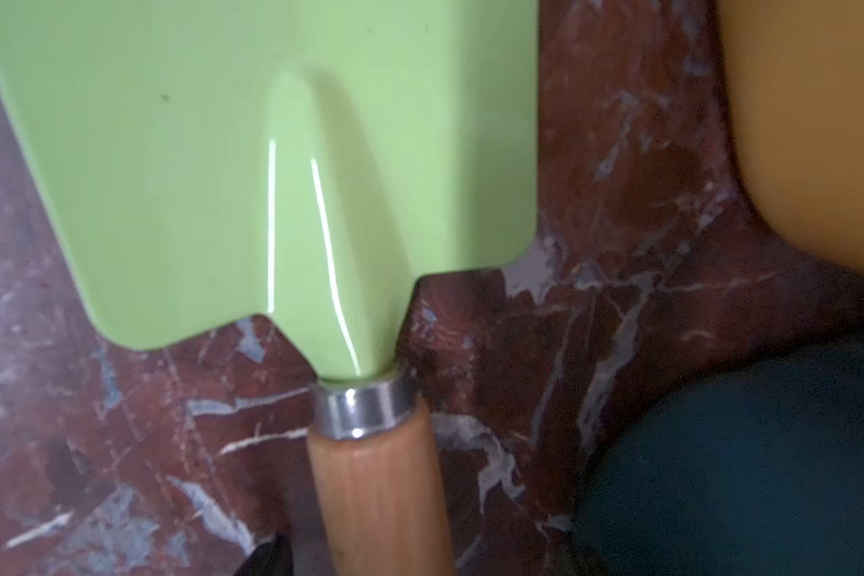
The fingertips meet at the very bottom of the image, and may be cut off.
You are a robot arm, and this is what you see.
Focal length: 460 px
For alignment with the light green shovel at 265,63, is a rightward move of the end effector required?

No.

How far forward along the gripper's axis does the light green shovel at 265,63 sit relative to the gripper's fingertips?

1.1 centimetres.

